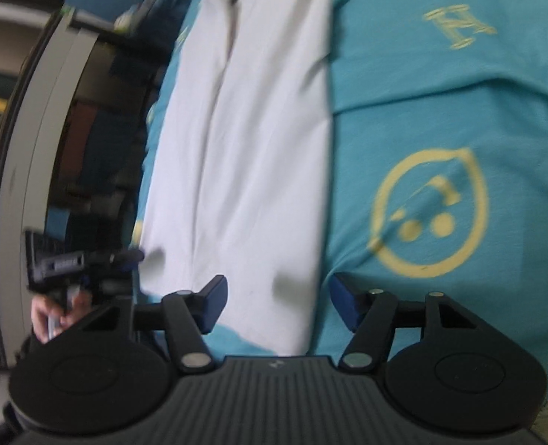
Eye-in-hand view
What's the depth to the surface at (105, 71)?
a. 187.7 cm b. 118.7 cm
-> b.
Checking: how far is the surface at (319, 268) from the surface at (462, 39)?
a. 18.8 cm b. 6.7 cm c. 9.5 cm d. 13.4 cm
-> a.
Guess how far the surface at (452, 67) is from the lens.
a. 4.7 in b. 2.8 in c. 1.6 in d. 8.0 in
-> a.
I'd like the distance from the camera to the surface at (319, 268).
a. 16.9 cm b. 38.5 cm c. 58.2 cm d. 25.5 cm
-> a.
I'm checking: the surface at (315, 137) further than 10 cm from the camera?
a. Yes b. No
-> a.
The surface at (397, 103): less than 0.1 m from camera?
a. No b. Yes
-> a.
